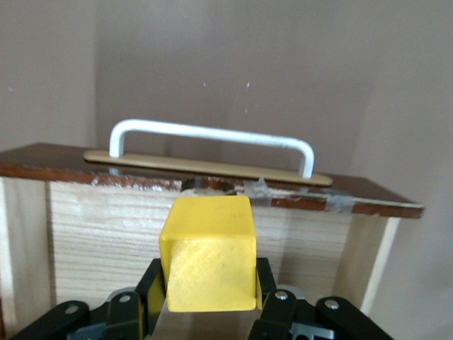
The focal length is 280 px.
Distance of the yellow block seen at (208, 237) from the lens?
13.8cm
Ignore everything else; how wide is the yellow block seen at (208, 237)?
4.8cm
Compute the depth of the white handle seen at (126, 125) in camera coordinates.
20.9cm
